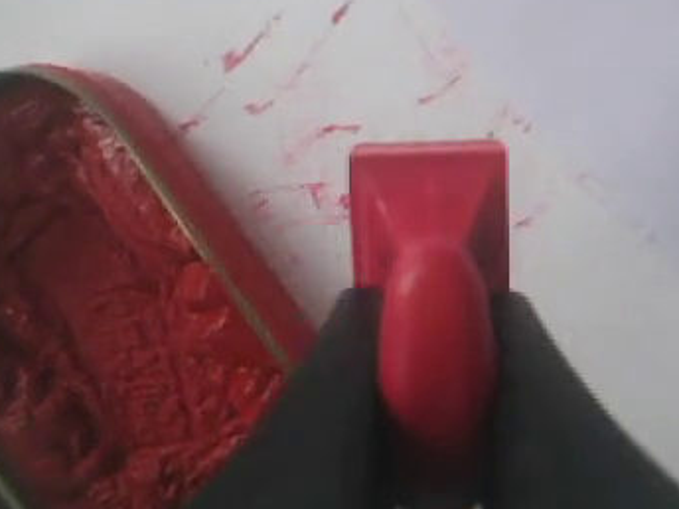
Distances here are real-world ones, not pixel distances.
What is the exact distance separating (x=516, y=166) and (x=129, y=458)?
0.385 feet

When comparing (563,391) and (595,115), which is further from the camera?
(595,115)

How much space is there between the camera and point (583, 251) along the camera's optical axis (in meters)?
0.210

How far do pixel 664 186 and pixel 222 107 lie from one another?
10.0cm

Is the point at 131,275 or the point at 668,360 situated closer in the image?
the point at 668,360

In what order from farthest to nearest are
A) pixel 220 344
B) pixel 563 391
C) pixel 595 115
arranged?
pixel 220 344 → pixel 595 115 → pixel 563 391

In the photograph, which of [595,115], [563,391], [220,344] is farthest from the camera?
[220,344]

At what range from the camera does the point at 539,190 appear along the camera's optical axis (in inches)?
8.22

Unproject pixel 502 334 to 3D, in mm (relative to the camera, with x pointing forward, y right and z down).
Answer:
(105, 18, 9)

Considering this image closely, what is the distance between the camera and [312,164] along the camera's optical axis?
22.2cm

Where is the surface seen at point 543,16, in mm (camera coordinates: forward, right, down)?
(199, 43, -50)

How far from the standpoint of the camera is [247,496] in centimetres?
7.9

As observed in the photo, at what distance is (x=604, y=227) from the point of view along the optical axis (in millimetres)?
207

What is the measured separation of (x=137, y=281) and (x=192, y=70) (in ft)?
0.170

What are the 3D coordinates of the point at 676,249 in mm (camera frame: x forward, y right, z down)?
(204, 72, -1)

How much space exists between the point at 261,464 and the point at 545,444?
0.024 m

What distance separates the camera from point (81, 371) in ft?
0.804

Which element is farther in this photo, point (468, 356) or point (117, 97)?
point (117, 97)

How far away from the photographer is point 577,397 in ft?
0.302

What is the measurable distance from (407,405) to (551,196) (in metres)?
0.121

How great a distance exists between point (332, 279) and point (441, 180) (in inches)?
4.60

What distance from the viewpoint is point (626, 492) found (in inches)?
3.01

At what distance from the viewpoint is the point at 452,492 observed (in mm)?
103
